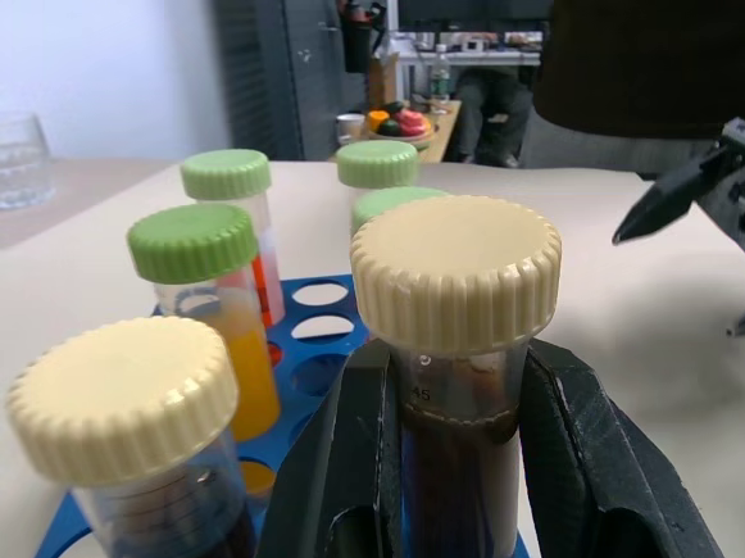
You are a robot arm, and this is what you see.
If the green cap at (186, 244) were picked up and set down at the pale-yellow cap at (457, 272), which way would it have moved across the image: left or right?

Right.

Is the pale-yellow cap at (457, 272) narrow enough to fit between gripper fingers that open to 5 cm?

Yes.

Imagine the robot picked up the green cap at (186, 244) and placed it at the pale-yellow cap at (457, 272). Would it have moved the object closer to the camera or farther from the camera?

Closer.

